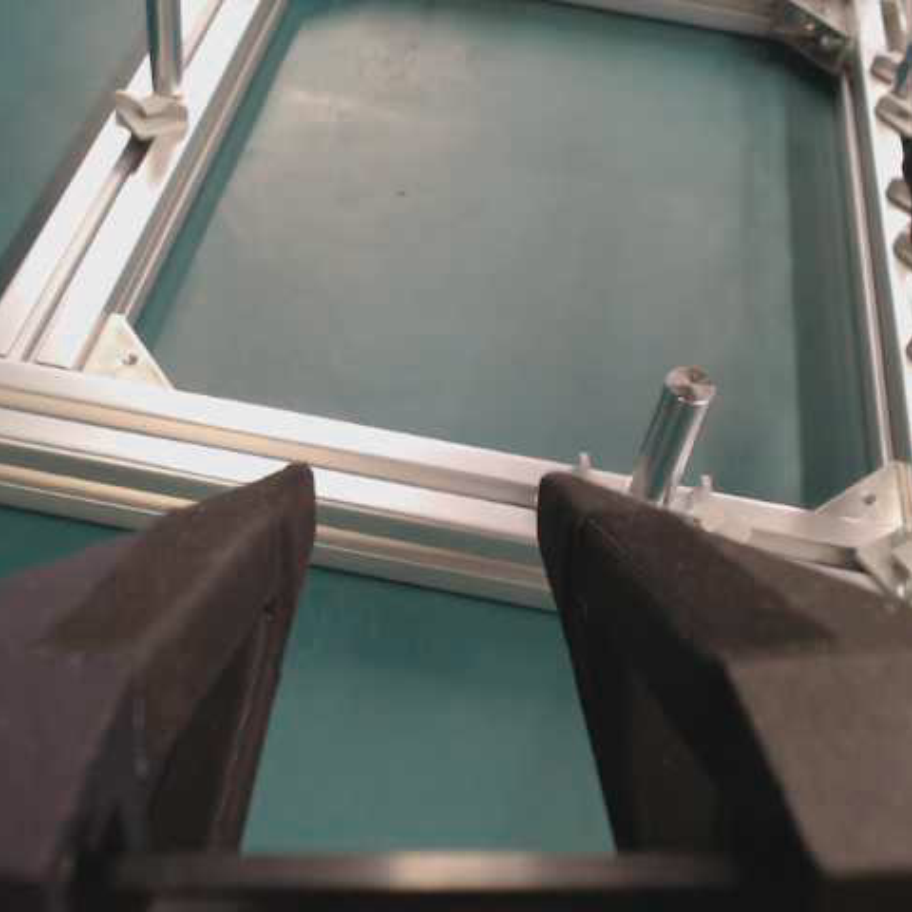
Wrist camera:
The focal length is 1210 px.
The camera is 0.28m above the tabletop.
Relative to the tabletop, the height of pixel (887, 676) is 0.23m.
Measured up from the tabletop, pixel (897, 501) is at 0.02m.
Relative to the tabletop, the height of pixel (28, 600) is 0.21m.
